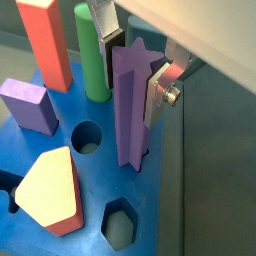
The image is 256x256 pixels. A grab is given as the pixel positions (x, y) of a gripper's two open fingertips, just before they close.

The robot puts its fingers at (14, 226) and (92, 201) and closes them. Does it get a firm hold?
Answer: Yes

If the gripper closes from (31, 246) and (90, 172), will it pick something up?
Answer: Yes

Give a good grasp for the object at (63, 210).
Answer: [[25, 234], [85, 160]]

